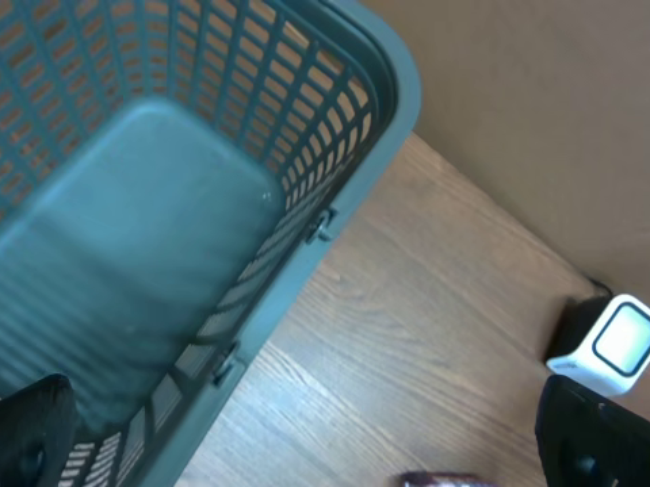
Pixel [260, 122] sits 477mm from the camera.
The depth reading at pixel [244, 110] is 477mm.
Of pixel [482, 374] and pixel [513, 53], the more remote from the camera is pixel [482, 374].
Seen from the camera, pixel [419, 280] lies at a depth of 608mm.
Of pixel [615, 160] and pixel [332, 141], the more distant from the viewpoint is pixel [615, 160].
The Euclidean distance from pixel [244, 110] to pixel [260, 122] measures 22mm.
